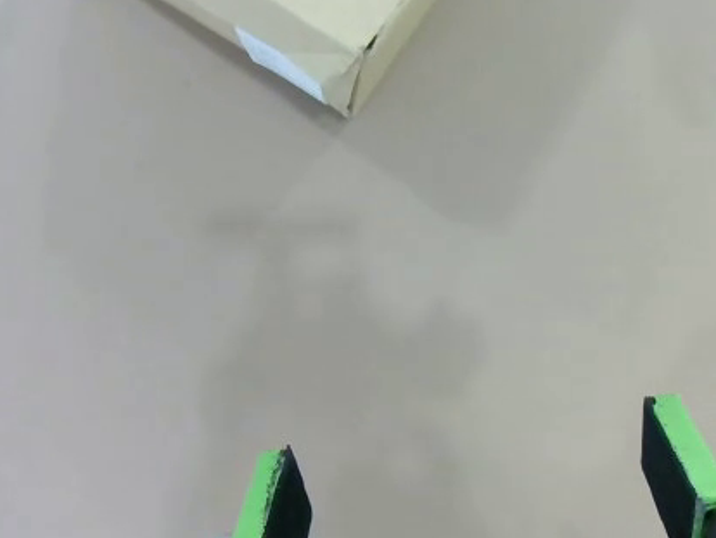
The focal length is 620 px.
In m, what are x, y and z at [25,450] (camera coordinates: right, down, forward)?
(-0.212, 0.112, 0.346)

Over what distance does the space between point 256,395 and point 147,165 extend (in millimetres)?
149

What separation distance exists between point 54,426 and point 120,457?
4.6 cm

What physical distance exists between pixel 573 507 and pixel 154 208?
0.32 metres

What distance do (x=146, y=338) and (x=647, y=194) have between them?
32.4cm

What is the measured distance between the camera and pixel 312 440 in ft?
1.18

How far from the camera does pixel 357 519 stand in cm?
36.3

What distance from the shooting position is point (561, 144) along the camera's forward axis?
1.210 ft

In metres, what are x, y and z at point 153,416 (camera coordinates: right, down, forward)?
(-0.123, 0.086, 0.353)

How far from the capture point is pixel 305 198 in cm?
35.9

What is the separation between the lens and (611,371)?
37.2 centimetres

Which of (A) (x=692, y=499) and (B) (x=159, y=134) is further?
(B) (x=159, y=134)

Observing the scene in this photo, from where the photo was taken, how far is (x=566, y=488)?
1.216ft

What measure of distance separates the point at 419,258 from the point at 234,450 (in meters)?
0.16

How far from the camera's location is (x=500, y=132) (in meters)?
0.37

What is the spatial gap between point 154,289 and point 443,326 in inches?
6.74

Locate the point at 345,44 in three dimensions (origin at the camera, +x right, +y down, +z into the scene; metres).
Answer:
(-0.006, -0.090, 0.239)

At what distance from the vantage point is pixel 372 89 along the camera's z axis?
1.175 ft

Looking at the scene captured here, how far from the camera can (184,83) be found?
353mm

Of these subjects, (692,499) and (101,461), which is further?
(101,461)

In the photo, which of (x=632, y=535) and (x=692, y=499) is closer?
(x=692, y=499)
